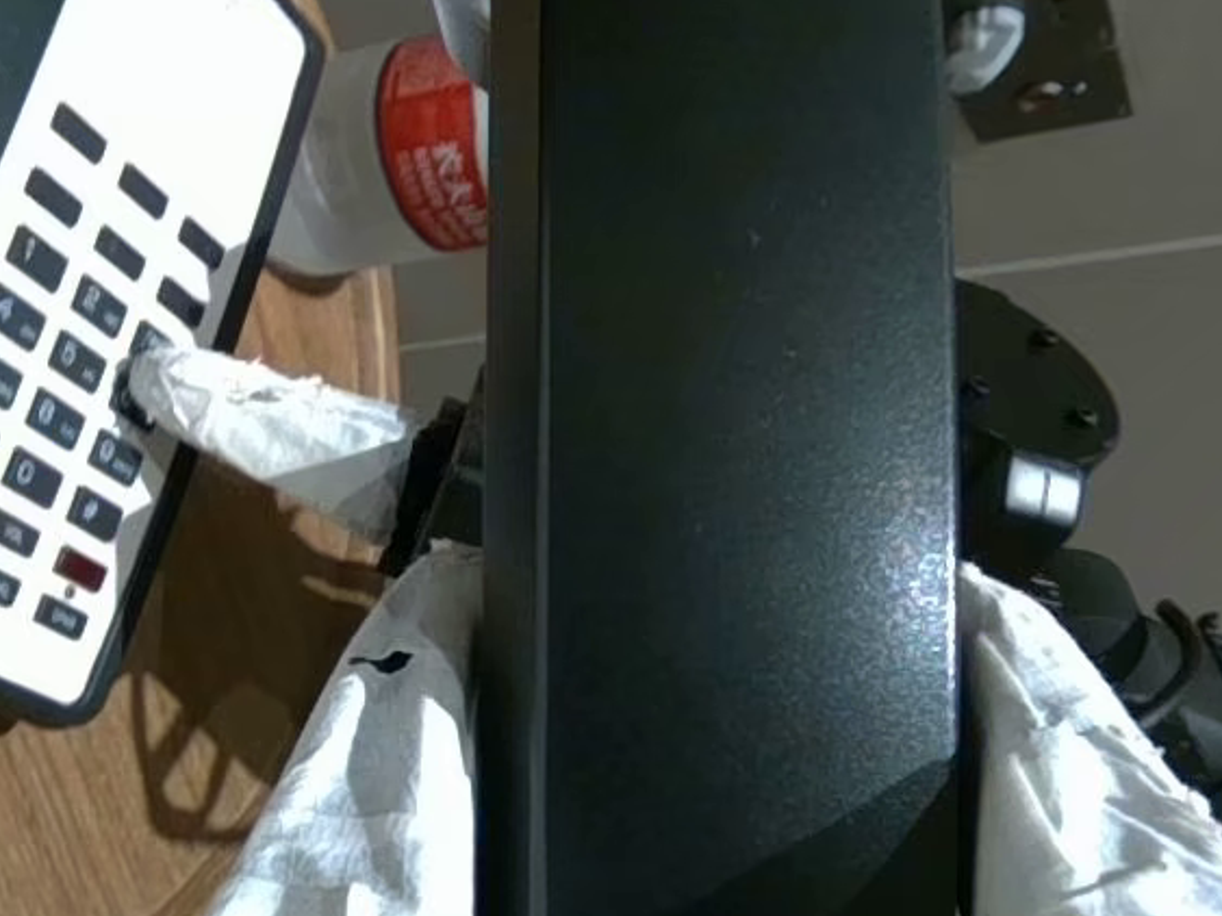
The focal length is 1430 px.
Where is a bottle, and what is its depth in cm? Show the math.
Location: (385, 194)
Edges: (374, 47), (379, 264)
Apparent size = sqrt((379 - 374)**2 + (264 - 47)**2) = 217 px
Physical size ~ 6.2 cm
Depth = focal length * physical size / apparent size = 1430 * 6.2 / 217 = 40.9 cm
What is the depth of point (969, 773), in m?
0.099
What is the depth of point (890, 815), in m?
0.097
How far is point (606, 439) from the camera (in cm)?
9.6
